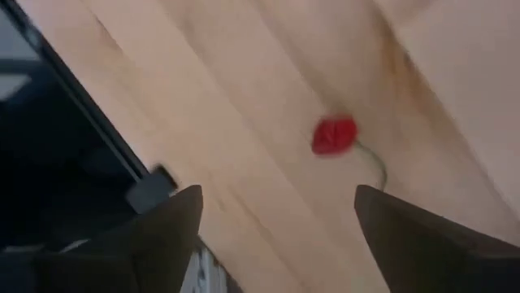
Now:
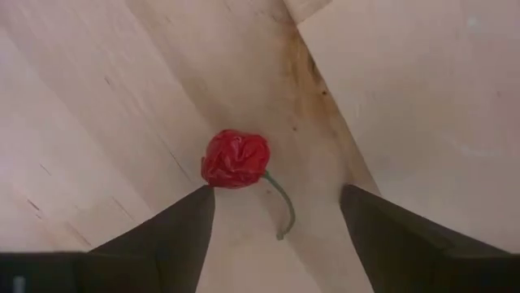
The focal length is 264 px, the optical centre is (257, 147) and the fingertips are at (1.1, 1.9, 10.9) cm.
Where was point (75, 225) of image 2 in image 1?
[235, 187]
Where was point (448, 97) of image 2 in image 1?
out of view
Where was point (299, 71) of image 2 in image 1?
[396, 65]
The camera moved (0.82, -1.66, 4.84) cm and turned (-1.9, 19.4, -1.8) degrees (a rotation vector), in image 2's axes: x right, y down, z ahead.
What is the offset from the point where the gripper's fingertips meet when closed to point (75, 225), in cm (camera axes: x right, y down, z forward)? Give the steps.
Same point in image 1: (235, 187)
Lens distortion: small
Without the rotation = (235, 187) rotated by (1.9, -19.4, 1.8) degrees = (138, 179)
Shift in x = 138 - 75 = 63 px
Pixels from centre = 138 - 257 = -119 px
Depth = (focal length · move right - pixels from centre · move ahead) / shift = (264 · 0.82 - (-119) · 4.84) / 63 = (216.48 - (-575.96)) / 63 = 792.44 / 63 = 12.6 cm
Right of the camera = (x - centre x) · depth / focal length = (75 - 257) · 12.6 / 264 = -8.7 cm
Down from the camera = (y - centre y) · depth / focal length = (225 - 147) · 12.6 / 264 = 3.7 cm
Offset = (right, down, depth) - fingertips = (-8.7, 3.7, 12.6) - (1.1, 1.9, 10.9) = (-9.8, 1.8, 1.7) cm
Between the fingers? no
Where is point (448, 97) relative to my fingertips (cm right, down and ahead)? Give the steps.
Same point in image 1: out of view, so can't triangulate
Depth ≈ 9.0 cm
Right of the camera = (x - centre x) · depth / focal length = (448 - 257) · 9.0 / 264 = 6.5 cm
Down from the camera = (y - centre y) · depth / focal length = (97 - 147) · 9.0 / 264 = -1.7 cm
Offset = (right, down, depth) - fingertips = (6.5, -1.7, 9.0) - (1.1, 1.9, 10.9) = (5.4, -3.6, -1.9) cm
Between the fingers? no
